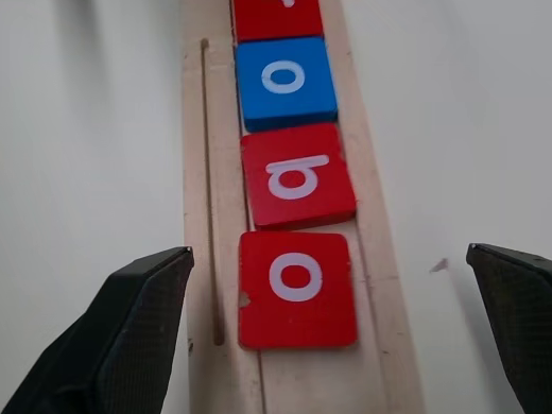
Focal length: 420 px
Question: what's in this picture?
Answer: a row of red and blue letter tiles sits on a wooden rack on a white surface, with dark gripper fingers at both sides.

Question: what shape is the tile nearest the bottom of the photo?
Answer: it's roughly square with slightly rounded corners.

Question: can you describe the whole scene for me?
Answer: a light wooden rack with a long groove runs up the middle of a white surface, holding a line of red and blue tiles with white letters or symbols on them. the top tile is cut off by the edge of the photo. black gripper fingers poke in from the lower left and right, one on each side of the rack.

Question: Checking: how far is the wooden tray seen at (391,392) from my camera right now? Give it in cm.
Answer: 11.5 centimeters

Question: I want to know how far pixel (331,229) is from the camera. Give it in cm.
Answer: 13.2 centimeters

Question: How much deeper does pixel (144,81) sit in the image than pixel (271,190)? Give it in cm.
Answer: 2.3 centimeters

